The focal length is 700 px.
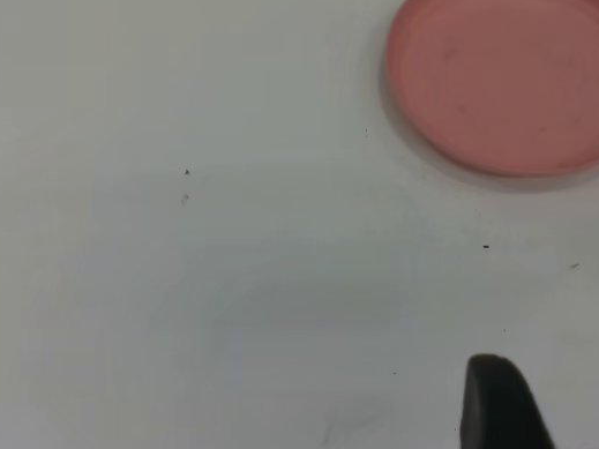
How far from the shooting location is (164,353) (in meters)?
0.445

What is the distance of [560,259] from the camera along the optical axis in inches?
18.20

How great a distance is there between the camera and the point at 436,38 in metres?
0.548

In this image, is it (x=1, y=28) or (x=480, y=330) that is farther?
(x=1, y=28)

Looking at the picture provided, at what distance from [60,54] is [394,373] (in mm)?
353

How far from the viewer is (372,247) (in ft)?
1.552

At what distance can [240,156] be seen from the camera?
20.13 inches

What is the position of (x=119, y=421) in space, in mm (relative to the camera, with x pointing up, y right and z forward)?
(-118, -107, 426)

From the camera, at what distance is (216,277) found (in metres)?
0.468

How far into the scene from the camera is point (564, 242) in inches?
18.41

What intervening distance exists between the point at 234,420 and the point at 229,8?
329mm

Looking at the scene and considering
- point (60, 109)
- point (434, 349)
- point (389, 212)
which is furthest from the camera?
point (60, 109)

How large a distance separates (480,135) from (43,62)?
335 millimetres

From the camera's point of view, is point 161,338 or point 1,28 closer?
point 161,338

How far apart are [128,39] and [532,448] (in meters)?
0.530

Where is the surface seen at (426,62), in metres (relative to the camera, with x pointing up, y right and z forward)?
(0.122, 0.096, 0.537)

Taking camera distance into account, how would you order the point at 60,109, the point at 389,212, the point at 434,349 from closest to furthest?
1. the point at 434,349
2. the point at 389,212
3. the point at 60,109

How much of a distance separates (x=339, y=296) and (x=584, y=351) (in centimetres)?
15.5

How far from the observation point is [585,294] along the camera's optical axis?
0.450 m

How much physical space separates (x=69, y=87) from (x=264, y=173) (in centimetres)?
16.8

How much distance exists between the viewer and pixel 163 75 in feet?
1.799

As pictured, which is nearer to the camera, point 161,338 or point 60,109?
point 161,338

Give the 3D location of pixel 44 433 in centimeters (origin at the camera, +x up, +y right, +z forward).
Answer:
(-12.4, -15.1, 42.5)
